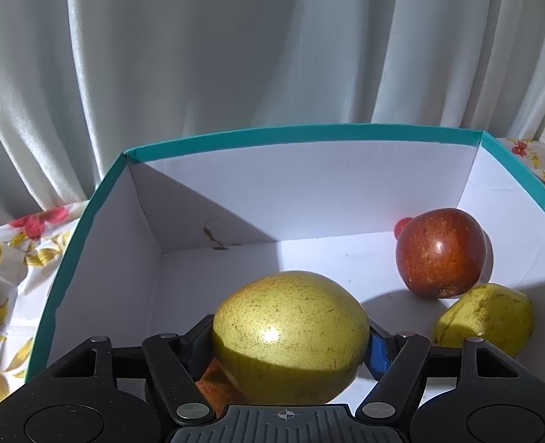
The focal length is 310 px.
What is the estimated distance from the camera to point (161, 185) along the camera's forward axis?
22.8 centimetres

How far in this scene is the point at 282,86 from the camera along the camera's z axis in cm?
33.7

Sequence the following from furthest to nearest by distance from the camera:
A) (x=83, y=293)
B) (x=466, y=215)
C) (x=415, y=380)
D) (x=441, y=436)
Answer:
(x=466, y=215)
(x=83, y=293)
(x=415, y=380)
(x=441, y=436)

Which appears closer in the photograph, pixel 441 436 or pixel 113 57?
pixel 441 436

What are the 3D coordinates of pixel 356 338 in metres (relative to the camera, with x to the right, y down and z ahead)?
(0.030, 0.042, 0.105)

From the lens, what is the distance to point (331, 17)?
28.5cm

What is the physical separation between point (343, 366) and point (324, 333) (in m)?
0.015

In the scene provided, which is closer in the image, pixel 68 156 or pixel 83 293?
pixel 83 293

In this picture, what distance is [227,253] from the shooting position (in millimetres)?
271

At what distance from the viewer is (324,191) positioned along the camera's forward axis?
244 mm

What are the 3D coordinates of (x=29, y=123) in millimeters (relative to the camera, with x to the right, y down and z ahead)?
(-248, -105, 239)

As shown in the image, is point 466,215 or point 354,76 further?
point 354,76

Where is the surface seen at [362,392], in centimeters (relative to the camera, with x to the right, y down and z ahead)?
(5.6, 10.7, 17.1)

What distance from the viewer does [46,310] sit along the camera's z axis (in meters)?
0.109

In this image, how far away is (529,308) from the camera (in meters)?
0.145

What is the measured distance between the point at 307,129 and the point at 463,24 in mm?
294

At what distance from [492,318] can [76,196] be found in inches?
16.54

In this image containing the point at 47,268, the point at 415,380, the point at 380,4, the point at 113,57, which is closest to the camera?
the point at 415,380

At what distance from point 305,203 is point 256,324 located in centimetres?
15.9

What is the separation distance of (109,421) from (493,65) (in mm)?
536

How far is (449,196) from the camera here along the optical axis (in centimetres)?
25.3

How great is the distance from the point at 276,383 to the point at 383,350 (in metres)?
0.040

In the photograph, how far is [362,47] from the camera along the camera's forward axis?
12.31 inches
